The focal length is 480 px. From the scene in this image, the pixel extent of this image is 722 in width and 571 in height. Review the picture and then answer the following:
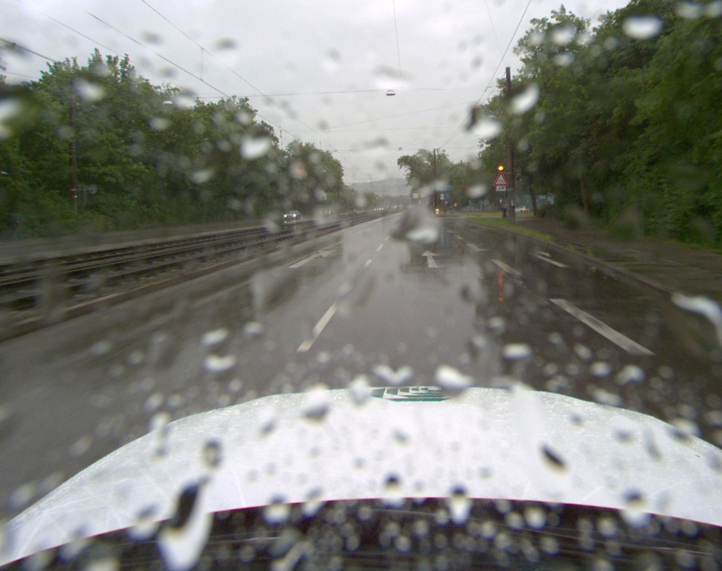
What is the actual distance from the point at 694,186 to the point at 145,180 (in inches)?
1789

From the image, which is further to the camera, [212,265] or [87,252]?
[87,252]

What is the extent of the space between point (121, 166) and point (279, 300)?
4465 centimetres

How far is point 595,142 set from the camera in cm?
2291

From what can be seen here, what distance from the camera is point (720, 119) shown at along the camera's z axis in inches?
484

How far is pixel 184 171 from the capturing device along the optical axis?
52.5 m

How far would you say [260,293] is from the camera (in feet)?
30.2

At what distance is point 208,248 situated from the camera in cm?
1779

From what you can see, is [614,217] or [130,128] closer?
[614,217]

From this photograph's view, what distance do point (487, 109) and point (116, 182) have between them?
38.5 meters

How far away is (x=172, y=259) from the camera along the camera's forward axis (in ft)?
50.7

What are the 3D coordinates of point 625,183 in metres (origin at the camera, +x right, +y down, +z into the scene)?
(12.79, -4.82, 21.82)

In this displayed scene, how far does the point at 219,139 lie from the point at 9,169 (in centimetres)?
3098

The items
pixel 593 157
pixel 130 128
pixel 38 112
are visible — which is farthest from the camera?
pixel 130 128

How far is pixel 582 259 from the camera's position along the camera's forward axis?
45.3 feet

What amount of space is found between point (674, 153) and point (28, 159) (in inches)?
1630

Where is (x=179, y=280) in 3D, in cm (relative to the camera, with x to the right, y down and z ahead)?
(-366, -19, 1039)

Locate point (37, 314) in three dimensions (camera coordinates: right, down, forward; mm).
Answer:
(-4612, 330, 7587)

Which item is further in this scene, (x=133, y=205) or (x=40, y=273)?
(x=133, y=205)

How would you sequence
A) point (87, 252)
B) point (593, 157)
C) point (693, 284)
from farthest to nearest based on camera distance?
point (593, 157), point (87, 252), point (693, 284)

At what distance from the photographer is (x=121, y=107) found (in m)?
47.9

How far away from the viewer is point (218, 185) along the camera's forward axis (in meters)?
64.6

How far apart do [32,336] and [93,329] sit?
654 mm
